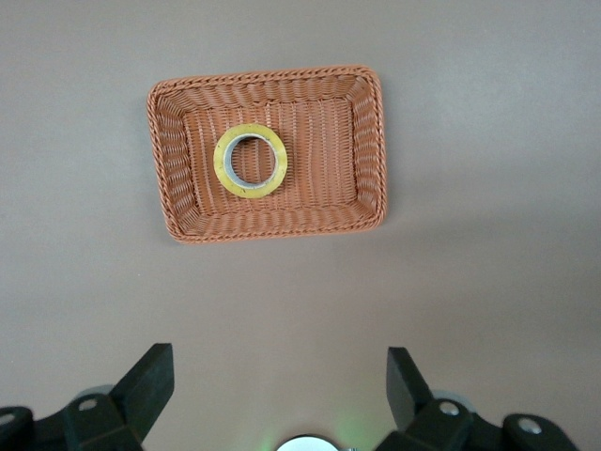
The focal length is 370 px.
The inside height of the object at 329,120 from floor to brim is 59 millimeters.
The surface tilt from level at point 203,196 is 1°.
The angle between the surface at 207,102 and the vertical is 28°.
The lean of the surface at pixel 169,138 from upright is 24°.
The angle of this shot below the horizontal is 79°.
